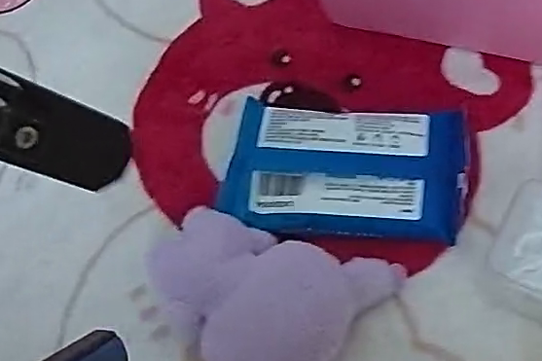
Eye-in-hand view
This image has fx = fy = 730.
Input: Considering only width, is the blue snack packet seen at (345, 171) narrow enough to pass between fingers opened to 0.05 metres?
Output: No.
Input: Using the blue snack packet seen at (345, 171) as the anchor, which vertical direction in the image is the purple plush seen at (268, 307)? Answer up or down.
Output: down
